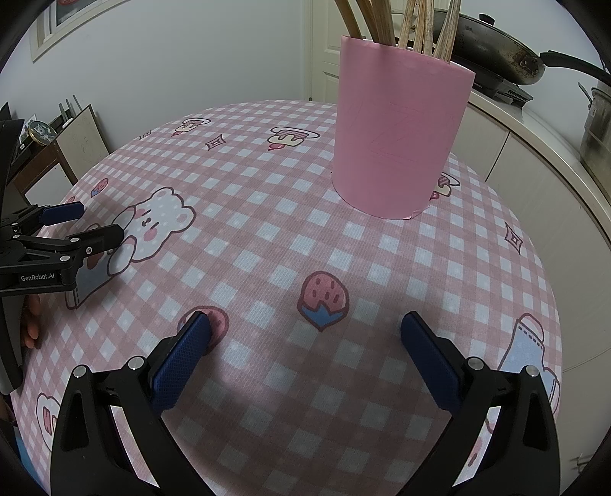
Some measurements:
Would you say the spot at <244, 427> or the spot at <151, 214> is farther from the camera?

The spot at <151, 214>

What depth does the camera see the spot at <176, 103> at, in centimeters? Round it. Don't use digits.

One hundred six centimetres

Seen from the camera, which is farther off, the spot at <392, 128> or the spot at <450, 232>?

The spot at <450, 232>

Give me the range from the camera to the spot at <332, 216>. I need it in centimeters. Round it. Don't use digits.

Fifteen centimetres

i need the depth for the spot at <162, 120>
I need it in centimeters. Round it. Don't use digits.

One hundred nine centimetres

